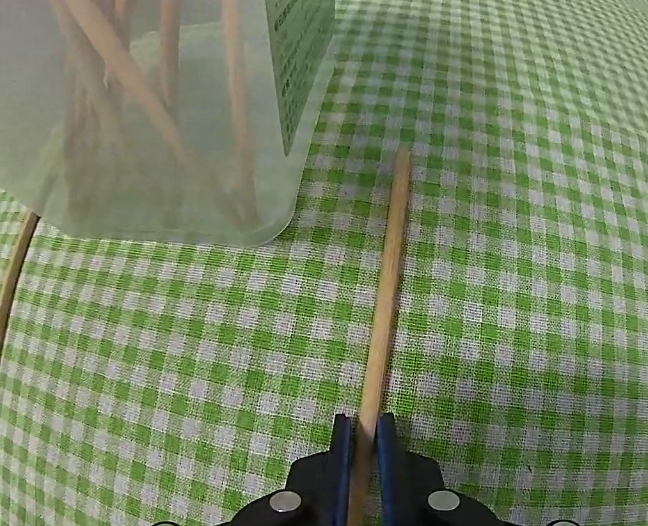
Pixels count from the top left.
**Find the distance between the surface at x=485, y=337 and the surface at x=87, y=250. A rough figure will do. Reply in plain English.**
It comes to 0.18 m.

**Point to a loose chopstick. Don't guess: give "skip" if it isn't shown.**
x=389, y=259

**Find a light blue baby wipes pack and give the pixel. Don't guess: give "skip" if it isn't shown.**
skip

